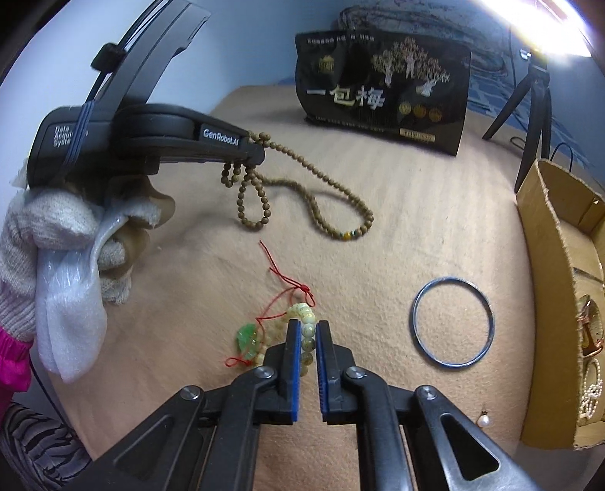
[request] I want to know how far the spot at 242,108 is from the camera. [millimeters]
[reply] 435
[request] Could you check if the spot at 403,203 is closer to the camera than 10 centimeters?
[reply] no
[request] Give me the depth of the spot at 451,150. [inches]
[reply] 9.7
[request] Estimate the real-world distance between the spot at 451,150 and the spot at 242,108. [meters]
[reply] 0.408
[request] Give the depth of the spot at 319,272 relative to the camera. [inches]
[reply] 7.5
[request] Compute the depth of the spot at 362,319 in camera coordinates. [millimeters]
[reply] 162
